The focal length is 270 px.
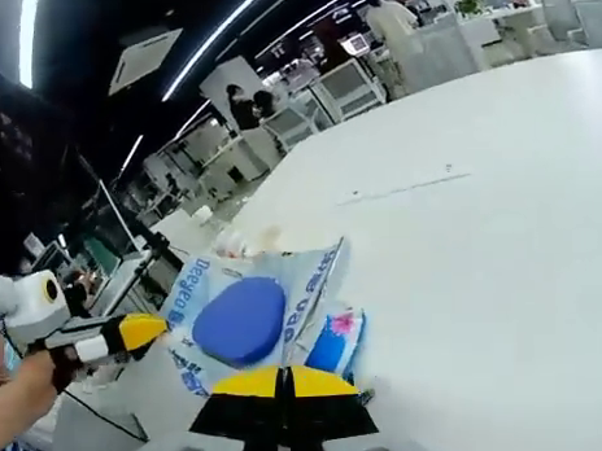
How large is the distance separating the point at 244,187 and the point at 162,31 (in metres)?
3.07

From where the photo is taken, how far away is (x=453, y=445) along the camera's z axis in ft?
0.46

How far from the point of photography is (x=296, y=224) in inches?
23.92

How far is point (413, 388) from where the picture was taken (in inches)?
8.06

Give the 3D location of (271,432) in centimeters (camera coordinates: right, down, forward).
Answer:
(-0.7, 5.5, 5.7)

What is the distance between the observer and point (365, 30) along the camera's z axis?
265.4cm

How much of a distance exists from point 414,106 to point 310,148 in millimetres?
443

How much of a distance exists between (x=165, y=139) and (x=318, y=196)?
18.440 feet

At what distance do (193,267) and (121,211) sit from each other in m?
0.63

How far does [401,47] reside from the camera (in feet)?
4.24

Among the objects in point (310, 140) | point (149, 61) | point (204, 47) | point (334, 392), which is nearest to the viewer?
point (334, 392)

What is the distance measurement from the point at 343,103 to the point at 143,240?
239.6cm

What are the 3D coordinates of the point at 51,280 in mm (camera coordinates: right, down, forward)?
(-260, 53, 192)

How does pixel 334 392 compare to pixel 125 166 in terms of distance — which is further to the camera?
pixel 125 166

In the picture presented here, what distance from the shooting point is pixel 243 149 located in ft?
14.40

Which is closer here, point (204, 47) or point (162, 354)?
point (162, 354)

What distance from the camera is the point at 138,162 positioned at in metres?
4.93

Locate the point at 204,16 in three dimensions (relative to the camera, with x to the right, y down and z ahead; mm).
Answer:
(-1367, -3262, 3080)

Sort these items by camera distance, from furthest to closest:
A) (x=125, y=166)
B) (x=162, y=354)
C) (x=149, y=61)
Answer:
(x=125, y=166) → (x=149, y=61) → (x=162, y=354)

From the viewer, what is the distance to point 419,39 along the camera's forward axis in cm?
119.2

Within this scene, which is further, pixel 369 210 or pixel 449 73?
pixel 449 73

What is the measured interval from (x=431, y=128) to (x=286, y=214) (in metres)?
0.42

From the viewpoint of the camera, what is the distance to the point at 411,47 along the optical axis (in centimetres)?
124.9
